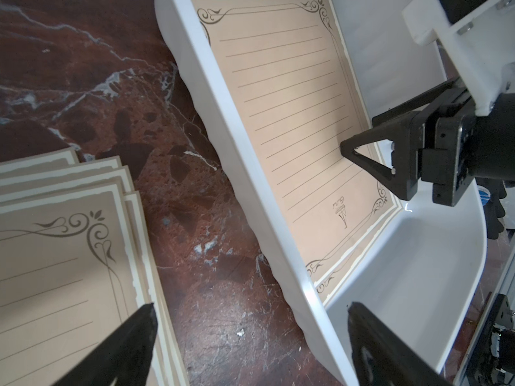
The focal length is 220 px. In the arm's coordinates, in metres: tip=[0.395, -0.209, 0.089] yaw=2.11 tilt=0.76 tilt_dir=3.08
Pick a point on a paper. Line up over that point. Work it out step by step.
Paper: at (276, 42)
Going straight down, the gripper lands at: (204, 277)
Error right in the picture ≈ 0.059 m
Error up in the picture ≈ 0.196 m
Picture right, in the arm's axes = (cos(yaw), sin(yaw)) = (cos(2.11), sin(2.11)) = (-0.513, 0.858)
Picture up, in the arm's axes = (-sin(yaw), cos(yaw)) = (-0.858, -0.513)
Move = error right × picture right + error up × picture up = 0.059 × (-0.513, 0.858) + 0.196 × (-0.858, -0.513) = (-0.198, -0.050) m
Goal = tip + move = (0.395, -0.209) + (-0.198, -0.050) = (0.197, -0.259) m
Length of the move = √((-0.198)² + (-0.050)²) = 0.204 m
Lined up already (within 0.02 m)? 0.204 ≥ 0.02, so no
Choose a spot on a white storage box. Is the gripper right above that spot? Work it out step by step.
White storage box: at (415, 276)
Going straight down, the gripper lands at: (204, 277)
Error right in the picture ≈ 0.229 m
Error up in the picture ≈ -0.017 m
Picture right, in the arm's axes = (cos(yaw), sin(yaw)) = (cos(2.11), sin(2.11)) = (-0.513, 0.858)
Picture up, in the arm's axes = (-sin(yaw), cos(yaw)) = (-0.858, -0.513)
Move = error right × picture right + error up × picture up = 0.229 × (-0.513, 0.858) + (-0.017) × (-0.858, -0.513) = (-0.103, 0.205) m
Goal = tip + move = (0.395, -0.209) + (-0.103, 0.205) = (0.292, -0.004) m
Length of the move = √((-0.103)² + 0.205²) = 0.229 m
Lined up (within 0.02 m)? 0.229 ≥ 0.02, so no
